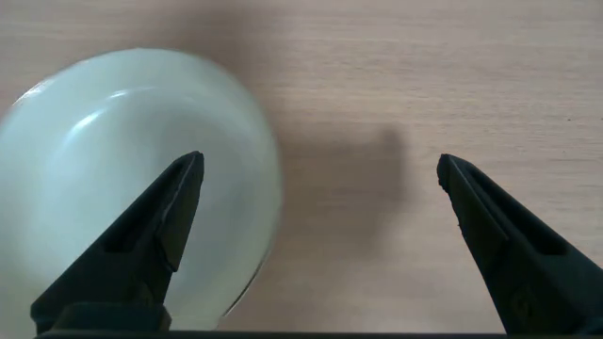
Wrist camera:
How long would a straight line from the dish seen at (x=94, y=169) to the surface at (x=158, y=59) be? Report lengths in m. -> 0.071 meters
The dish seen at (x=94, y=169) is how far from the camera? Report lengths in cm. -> 17.0 centimeters
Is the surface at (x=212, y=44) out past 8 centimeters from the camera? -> yep
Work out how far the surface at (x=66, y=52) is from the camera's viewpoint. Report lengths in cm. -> 19.6 centimeters
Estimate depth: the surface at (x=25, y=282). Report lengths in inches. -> 6.1 inches
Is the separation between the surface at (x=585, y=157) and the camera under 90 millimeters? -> nope
